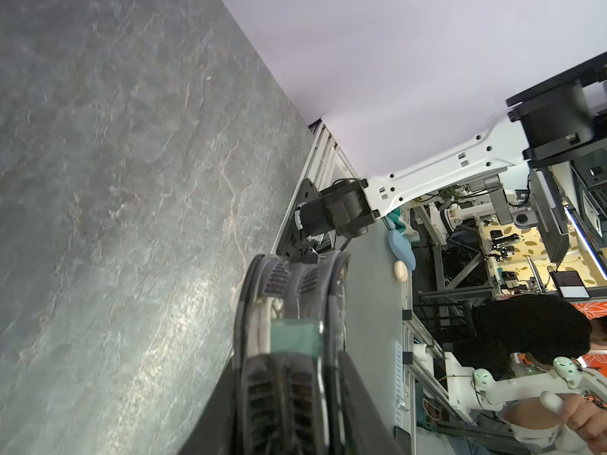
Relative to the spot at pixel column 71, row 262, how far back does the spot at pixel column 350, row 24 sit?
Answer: 30.1 cm.
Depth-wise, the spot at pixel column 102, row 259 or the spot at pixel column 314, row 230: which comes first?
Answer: The spot at pixel column 102, row 259.
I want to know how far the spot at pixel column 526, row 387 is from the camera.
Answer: 80.6 cm.
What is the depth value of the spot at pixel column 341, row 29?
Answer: 52.2 cm.
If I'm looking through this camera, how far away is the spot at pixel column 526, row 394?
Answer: 80.1 cm.
